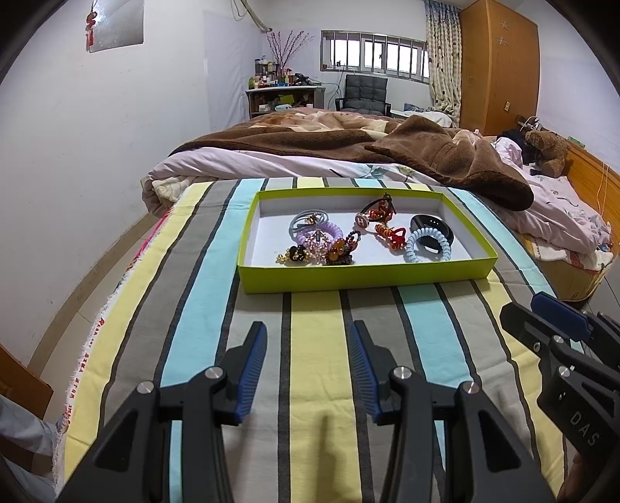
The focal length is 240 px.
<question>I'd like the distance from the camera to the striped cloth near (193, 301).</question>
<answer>About 20.9 cm</answer>
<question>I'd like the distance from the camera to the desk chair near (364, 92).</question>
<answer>About 193.2 cm</answer>
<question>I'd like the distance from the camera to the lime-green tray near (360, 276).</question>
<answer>About 20.8 cm</answer>
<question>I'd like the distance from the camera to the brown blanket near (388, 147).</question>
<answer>About 62.4 cm</answer>
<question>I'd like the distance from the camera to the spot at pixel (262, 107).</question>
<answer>About 204.0 cm</answer>
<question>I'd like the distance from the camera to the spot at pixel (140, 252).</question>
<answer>About 26.7 cm</answer>
